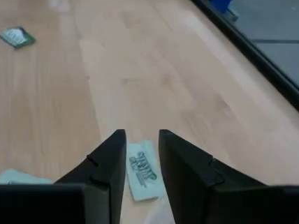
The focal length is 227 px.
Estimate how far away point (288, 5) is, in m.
3.379
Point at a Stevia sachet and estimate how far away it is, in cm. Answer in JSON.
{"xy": [144, 172], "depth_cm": 22.7}
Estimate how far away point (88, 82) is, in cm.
30.6
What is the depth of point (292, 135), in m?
0.304
